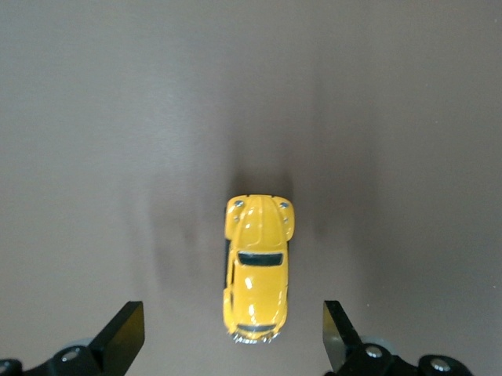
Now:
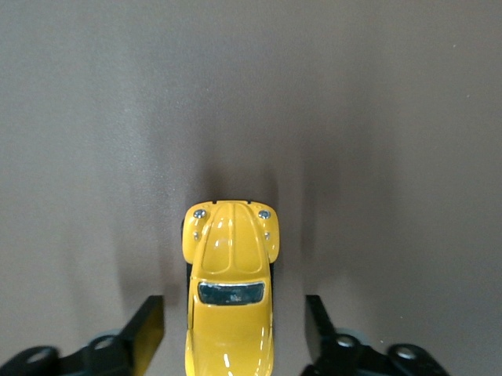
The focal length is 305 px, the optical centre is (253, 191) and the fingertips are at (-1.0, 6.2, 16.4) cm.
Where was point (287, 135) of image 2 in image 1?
[299, 140]
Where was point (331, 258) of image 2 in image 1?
[331, 237]
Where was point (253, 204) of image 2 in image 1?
[276, 197]
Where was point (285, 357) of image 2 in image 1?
[295, 310]
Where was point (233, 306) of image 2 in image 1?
[262, 267]
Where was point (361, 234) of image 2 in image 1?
[354, 219]
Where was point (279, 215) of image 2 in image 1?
[293, 203]
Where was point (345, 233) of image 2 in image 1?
[342, 217]
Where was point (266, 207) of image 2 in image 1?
[285, 200]
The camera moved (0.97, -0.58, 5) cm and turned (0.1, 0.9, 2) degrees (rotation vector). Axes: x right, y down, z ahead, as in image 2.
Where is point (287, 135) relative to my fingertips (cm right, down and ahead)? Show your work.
In image 1: (299, 140)
Lens distortion: small
Without the rotation = (299, 140) rotated by (-0.1, -0.9, -2) degrees = (292, 139)
Shift in x = 292 - 287 = 5 px, too small to triangulate
Depth ~ 15.9 cm
Right of the camera = (x - centre x) * depth / focal length = (287 - 253) * 15.9 / 305 = 1.8 cm
Down from the camera = (y - centre y) * depth / focal length = (135 - 191) * 15.9 / 305 = -2.9 cm
Offset = (right, down, depth) - fingertips = (1.8, -2.9, 15.9) - (-1.0, 6.2, 16.4) = (2.8, -9.1, -0.5) cm
Between the fingers? no
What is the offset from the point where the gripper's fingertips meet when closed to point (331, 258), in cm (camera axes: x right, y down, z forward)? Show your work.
In image 1: (331, 237)
Lens distortion: small
Without the rotation = (331, 237) rotated by (-0.1, -0.9, -2) degrees = (327, 235)
Shift in y = 235 - 258 = -23 px
Pixels from centre = 235 - 191 = 44 px
Depth = (focal length * move down - pixels from centre * move ahead) / shift = (305 * (-0.58) - 44 * 5) / (-23) = (-176.9 - 220) / (-23) = -396.9 / (-23) = 17.3 cm
Right of the camera = (x - centre x) * depth / focal length = (331 - 253) * 17.3 / 305 = 4.4 cm
Down from the camera = (y - centre y) * depth / focal length = (258 - 191) * 17.3 / 305 = 3.8 cm
Offset = (right, down, depth) - fingertips = (4.4, 3.8, 17.3) - (-1.0, 6.2, 16.4) = (5.4, -2.4, 0.9) cm
Between the fingers? no
